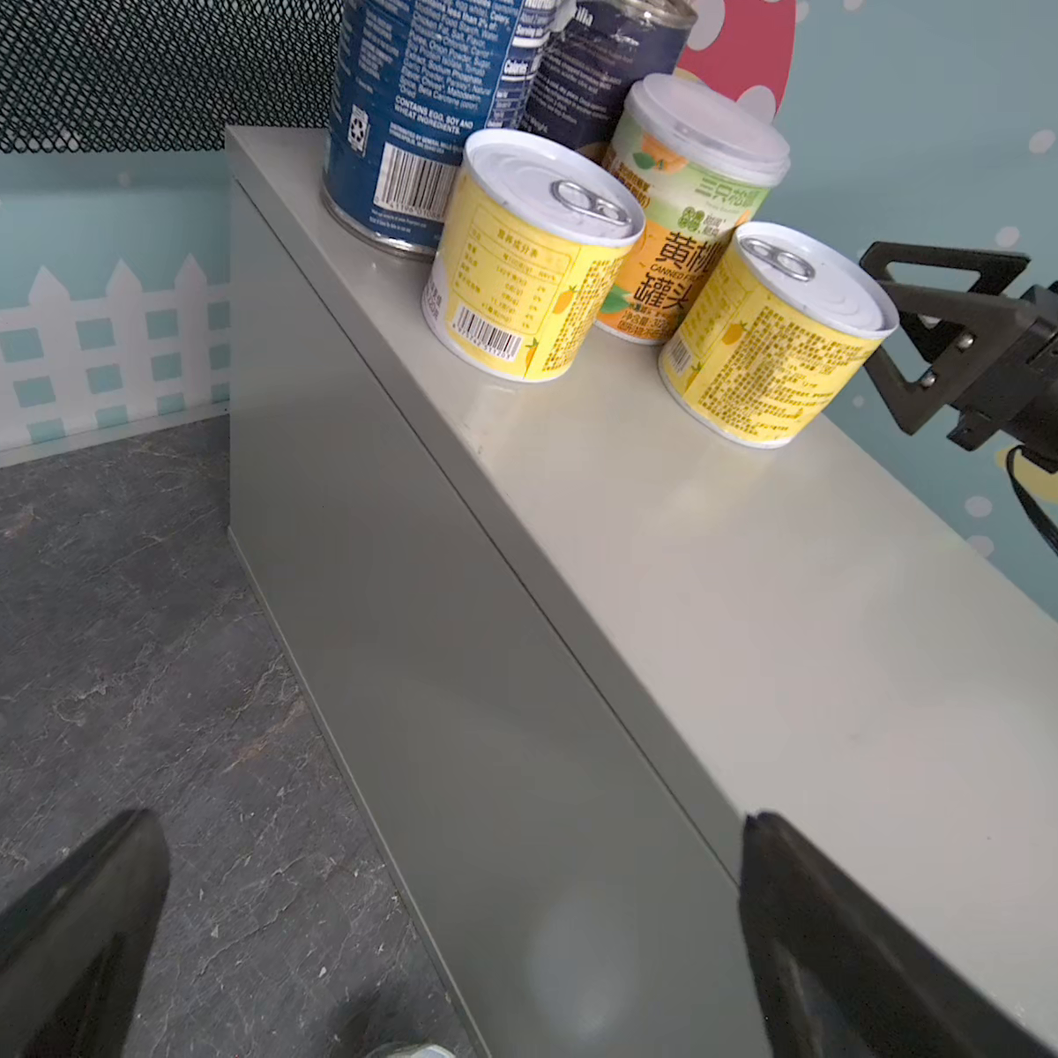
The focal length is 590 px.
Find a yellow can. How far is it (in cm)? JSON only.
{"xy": [792, 317], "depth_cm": 22.9}
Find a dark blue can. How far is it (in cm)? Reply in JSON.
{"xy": [433, 60], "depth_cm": 22.5}
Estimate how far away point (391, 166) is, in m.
0.254
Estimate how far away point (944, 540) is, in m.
0.272
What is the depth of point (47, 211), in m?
0.467
